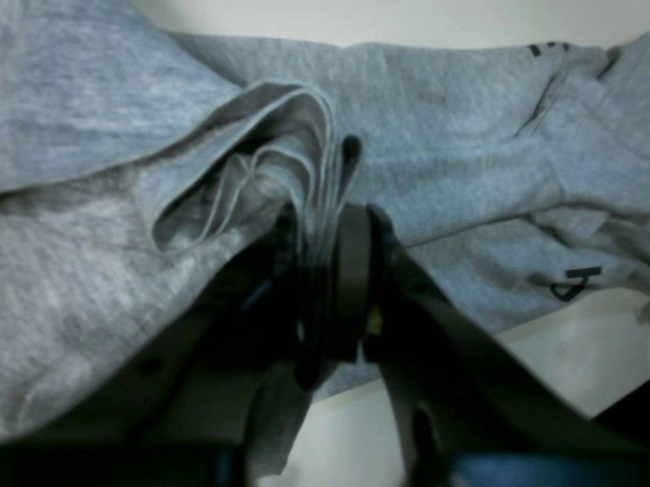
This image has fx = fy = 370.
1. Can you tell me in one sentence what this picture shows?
A dark, blurry gripper is in front of rumpled fabric lying on a pale surface, with part of the fabric bunched up in a fold by the gripper.
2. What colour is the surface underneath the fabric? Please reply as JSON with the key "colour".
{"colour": "white"}
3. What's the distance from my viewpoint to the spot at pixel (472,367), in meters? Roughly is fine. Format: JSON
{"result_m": 0.06}
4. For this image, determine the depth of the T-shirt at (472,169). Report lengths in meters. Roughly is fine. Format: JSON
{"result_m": 0.23}
